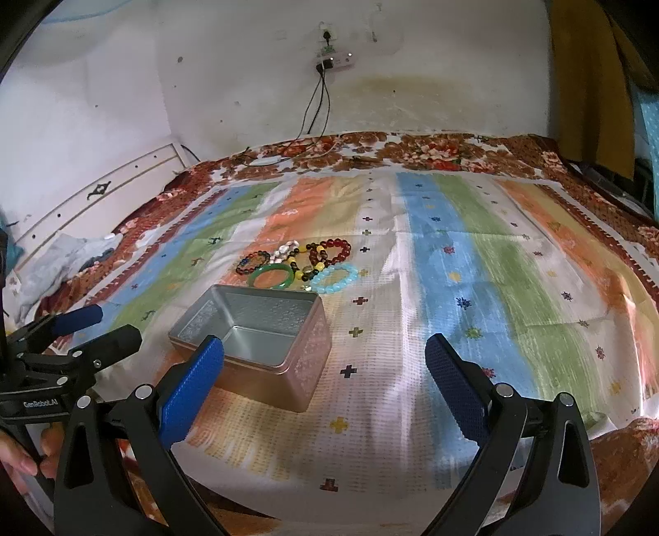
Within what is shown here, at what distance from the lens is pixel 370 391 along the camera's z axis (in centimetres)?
20.9

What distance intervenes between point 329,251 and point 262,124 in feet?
3.308

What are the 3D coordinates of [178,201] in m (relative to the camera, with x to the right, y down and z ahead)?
(-0.611, -0.280, 0.875)

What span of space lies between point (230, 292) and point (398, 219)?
35.1 centimetres

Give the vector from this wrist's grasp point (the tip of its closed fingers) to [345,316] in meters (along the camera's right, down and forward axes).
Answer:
(0.020, 0.021, 0.178)

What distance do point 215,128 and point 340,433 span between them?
1.443 meters

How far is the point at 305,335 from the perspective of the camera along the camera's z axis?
0.203m

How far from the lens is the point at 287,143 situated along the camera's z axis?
1111 mm

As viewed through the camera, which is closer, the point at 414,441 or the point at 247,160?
the point at 414,441

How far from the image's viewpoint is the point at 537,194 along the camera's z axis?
0.565m

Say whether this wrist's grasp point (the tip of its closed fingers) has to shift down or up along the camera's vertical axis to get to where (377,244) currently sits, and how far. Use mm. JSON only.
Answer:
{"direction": "up", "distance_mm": 80}

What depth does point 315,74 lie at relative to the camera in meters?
0.902

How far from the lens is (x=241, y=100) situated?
1016mm

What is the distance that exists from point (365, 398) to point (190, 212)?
794 mm

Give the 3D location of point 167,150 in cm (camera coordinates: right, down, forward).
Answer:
(-90.4, -66.9, 109.0)

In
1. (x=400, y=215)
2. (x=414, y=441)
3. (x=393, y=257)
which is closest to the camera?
(x=414, y=441)

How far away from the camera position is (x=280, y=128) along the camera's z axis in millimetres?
1094

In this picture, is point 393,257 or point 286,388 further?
point 393,257

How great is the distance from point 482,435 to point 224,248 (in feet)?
1.720

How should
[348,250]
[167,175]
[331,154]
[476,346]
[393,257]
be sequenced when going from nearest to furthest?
[476,346] < [393,257] < [348,250] < [331,154] < [167,175]

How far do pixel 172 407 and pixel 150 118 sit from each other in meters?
1.550

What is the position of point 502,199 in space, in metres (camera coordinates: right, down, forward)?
(0.467, -0.190, 0.545)

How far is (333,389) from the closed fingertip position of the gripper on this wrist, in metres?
0.118

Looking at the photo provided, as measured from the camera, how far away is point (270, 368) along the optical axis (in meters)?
0.174

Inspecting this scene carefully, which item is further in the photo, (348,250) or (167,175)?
(167,175)

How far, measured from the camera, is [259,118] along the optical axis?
1.069m

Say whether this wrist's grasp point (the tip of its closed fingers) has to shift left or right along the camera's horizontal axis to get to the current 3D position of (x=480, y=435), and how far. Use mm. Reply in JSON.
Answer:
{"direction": "right", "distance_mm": 46}
